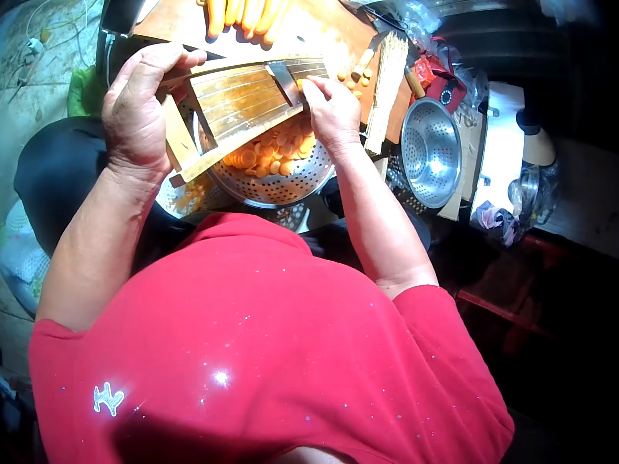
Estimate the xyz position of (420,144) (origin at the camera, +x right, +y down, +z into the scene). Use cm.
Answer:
(42.3, -32.5, 79.1)

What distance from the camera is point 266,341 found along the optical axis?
14.4cm

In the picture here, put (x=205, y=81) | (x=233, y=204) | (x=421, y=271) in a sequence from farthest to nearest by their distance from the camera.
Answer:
(x=233, y=204)
(x=421, y=271)
(x=205, y=81)

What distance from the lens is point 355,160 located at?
0.982 ft

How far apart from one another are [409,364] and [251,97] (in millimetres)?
304

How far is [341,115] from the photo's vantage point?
0.287 meters

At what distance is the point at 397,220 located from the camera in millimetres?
288

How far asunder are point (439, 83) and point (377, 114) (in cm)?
37.5

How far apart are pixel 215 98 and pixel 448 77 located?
0.806 meters

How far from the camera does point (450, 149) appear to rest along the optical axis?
764mm

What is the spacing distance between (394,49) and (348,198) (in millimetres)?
471

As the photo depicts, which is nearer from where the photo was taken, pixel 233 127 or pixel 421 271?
pixel 233 127

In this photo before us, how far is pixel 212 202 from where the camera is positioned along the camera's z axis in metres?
0.638

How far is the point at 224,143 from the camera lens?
0.665 feet

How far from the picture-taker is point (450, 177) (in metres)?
0.773

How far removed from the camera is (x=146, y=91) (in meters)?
0.109

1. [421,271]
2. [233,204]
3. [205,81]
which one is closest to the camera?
[205,81]

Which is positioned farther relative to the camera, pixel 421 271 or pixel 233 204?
pixel 233 204

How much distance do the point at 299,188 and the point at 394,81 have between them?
37.1 cm

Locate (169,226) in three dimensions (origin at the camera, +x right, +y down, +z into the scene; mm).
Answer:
(-183, -5, 274)

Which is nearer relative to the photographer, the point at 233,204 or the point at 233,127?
the point at 233,127

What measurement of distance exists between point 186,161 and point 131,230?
0.078 metres

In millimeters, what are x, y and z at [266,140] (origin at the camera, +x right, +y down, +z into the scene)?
(-93, -199, 490)
